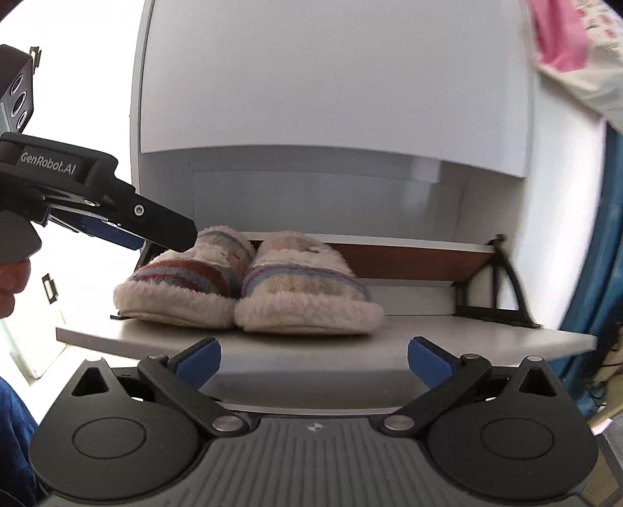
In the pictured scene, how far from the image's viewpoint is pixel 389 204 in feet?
1.567

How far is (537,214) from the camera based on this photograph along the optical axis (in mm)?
335

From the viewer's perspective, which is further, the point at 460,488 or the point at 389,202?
the point at 389,202

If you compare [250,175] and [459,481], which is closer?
[459,481]

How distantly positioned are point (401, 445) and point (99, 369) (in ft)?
0.281

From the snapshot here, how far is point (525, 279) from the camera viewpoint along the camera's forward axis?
37.7 cm

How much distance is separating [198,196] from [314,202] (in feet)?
0.691

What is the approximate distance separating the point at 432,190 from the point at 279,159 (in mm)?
265

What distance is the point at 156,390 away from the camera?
6.9 cm

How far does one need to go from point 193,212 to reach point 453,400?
51.9 centimetres

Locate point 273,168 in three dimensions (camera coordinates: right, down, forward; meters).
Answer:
(-0.069, -0.162, 0.466)

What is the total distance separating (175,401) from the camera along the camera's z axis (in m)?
0.062

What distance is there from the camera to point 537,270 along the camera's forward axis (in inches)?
14.64

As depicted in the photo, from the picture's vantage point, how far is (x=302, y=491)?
37 millimetres

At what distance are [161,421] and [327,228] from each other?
46.5 centimetres

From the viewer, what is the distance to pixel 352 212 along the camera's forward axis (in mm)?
488

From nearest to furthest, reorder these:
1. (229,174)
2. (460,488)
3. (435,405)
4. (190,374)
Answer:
(460,488), (435,405), (190,374), (229,174)

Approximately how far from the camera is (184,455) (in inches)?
1.69

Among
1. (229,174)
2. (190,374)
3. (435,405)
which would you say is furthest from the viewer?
(229,174)

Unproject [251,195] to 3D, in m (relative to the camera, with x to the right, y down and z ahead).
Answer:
(-0.109, -0.120, 0.485)

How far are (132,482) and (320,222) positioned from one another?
0.482 metres

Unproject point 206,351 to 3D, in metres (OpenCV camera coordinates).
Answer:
(-0.044, 0.035, 0.109)
